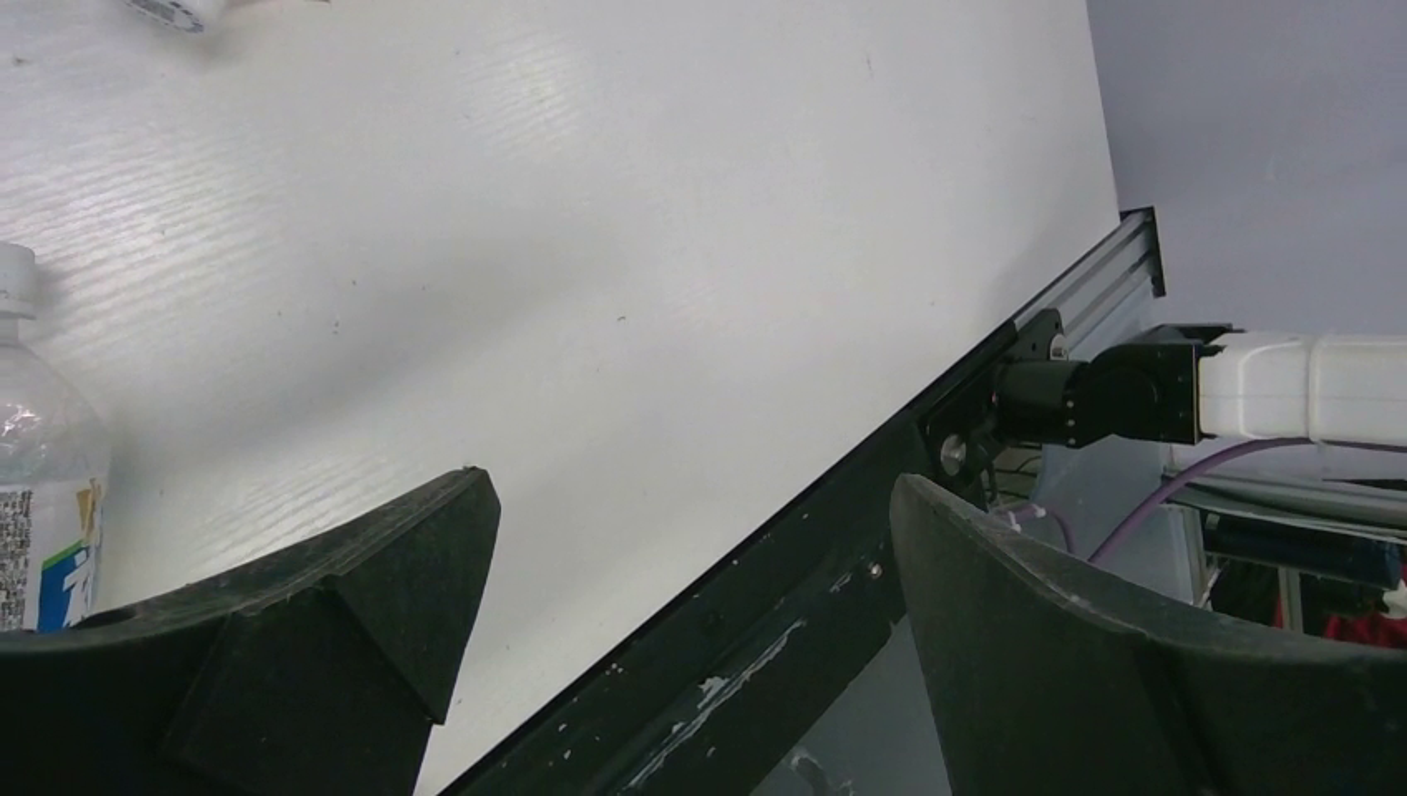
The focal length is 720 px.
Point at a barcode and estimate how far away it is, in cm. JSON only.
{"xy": [12, 498], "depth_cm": 17.4}
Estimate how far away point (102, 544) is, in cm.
23.4
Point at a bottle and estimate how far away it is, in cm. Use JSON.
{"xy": [55, 448], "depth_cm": 18.5}
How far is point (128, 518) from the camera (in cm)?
23.7
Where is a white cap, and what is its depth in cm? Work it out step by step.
Position in the image: (17, 257)
Edges: (19, 246), (19, 315)
Span in pixels = 315 - 246 = 69 px
True span ~ 1.9 cm
Depth = focal length * true span / span in pixels = 720 * 1.9 / 69 = 19.8 cm
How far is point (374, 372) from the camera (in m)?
0.28
